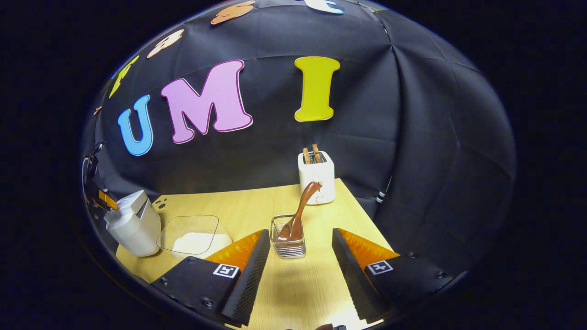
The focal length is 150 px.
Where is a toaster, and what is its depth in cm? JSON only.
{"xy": [316, 176], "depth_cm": 48.1}
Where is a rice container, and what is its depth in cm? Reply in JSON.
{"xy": [192, 236], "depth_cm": 36.9}
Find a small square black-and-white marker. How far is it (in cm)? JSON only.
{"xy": [225, 271], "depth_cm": 6.0}
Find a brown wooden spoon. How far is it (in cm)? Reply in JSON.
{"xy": [300, 210], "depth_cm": 33.8}
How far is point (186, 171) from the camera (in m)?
0.582
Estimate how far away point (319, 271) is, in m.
0.270
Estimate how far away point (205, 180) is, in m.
0.636
